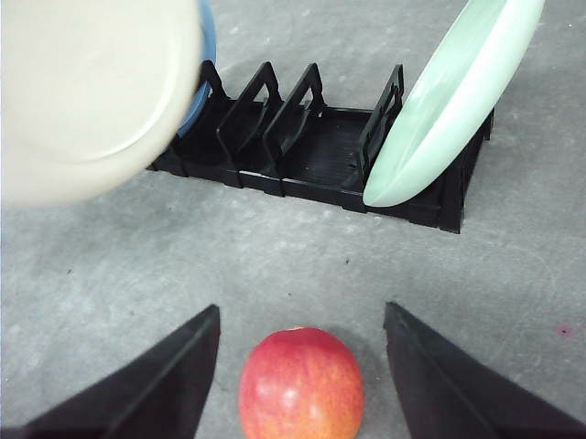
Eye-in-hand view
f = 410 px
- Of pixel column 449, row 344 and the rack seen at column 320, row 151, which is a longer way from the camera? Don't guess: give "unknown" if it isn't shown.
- That's the rack seen at column 320, row 151.
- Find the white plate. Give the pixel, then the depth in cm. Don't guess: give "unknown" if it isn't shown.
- column 92, row 87, 29.0 cm
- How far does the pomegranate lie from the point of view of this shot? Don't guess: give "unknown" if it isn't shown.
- Its depth is about 23.0 cm.
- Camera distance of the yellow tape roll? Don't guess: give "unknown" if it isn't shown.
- unknown
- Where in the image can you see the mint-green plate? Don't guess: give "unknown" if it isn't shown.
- column 453, row 96
